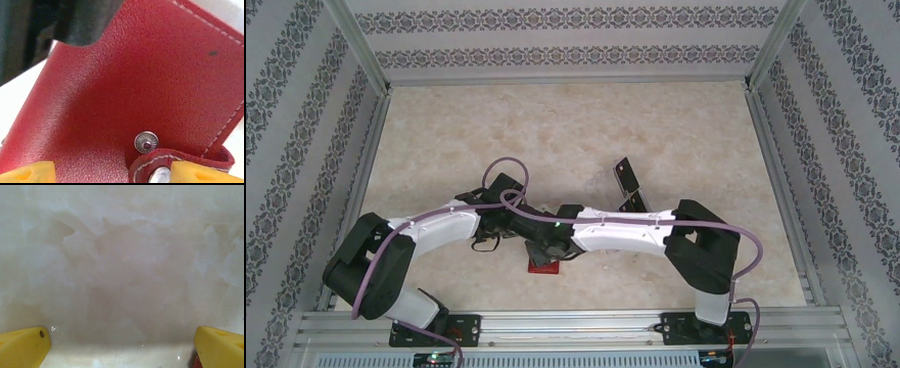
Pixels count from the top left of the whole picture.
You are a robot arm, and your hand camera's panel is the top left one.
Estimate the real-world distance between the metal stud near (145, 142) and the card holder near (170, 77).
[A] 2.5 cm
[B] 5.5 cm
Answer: A
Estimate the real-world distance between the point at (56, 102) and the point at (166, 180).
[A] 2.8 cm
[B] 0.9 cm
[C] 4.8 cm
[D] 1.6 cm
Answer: C
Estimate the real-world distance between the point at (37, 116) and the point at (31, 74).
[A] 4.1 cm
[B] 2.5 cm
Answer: B
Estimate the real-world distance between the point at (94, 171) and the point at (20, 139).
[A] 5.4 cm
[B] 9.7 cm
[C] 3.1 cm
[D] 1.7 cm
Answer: C
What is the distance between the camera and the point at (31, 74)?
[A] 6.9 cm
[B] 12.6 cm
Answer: B
